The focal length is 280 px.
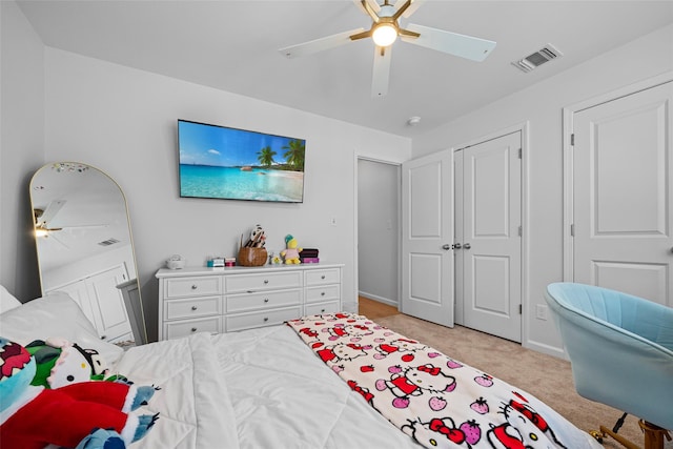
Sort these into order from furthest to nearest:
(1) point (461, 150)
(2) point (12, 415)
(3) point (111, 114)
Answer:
1. (1) point (461, 150)
2. (3) point (111, 114)
3. (2) point (12, 415)

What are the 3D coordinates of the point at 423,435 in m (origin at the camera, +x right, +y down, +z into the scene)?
(0.23, 0.57, 0.76)

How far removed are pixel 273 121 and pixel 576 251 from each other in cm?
316

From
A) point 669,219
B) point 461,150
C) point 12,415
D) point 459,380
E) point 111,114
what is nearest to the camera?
point 12,415

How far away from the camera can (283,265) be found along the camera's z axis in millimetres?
2854

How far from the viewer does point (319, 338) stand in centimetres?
143

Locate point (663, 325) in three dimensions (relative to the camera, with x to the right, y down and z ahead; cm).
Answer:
(168, 52, 145)

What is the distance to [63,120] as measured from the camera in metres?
2.24

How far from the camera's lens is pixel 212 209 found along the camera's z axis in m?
2.78

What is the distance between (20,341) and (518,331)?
3463 mm

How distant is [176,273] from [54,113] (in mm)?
1591

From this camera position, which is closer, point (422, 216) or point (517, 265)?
point (517, 265)

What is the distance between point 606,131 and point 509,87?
907 millimetres

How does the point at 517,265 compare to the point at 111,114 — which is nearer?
the point at 111,114

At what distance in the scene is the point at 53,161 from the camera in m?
2.22

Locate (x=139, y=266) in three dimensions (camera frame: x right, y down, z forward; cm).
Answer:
(-171, 36, 244)

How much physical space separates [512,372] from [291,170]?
2711 millimetres

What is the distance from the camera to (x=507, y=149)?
2936 millimetres

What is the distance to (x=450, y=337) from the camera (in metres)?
3.00

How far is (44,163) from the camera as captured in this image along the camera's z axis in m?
2.18

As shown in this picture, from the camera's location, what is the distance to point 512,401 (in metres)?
0.89

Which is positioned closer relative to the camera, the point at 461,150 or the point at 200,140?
the point at 200,140

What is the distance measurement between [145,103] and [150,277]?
154 centimetres
